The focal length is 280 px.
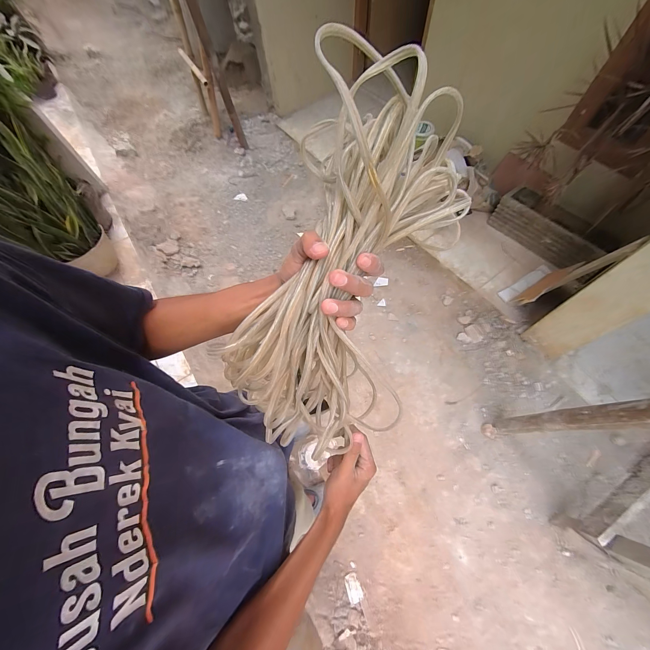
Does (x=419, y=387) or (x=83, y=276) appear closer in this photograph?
(x=83, y=276)

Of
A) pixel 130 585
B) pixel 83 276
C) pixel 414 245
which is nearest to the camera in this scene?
pixel 130 585

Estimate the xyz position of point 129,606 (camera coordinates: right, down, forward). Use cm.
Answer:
(-13.0, 18.7, 18.4)

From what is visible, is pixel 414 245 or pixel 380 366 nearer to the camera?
pixel 380 366

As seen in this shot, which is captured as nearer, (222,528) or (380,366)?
(222,528)

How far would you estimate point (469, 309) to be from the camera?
182.0 cm

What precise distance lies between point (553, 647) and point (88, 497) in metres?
1.899

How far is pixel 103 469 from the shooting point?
0.200 m

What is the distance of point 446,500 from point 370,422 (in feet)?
1.592

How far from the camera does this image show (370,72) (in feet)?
0.785

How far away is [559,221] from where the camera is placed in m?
1.863

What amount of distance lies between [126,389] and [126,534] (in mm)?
116

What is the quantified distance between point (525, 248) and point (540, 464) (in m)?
1.528

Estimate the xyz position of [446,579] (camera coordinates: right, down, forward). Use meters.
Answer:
(0.534, 1.114, 1.217)

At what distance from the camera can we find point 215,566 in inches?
11.69

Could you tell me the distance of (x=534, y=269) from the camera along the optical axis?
1.975 meters

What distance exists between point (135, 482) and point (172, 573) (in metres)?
0.080

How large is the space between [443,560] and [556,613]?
0.498 metres

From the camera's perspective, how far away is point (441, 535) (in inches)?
49.93

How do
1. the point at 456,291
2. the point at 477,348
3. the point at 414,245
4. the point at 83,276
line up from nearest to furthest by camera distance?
1. the point at 83,276
2. the point at 477,348
3. the point at 456,291
4. the point at 414,245

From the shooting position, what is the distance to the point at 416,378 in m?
1.601

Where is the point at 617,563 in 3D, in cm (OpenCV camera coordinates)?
(108.5, 88.5, 103.1)

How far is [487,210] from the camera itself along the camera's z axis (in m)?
2.263
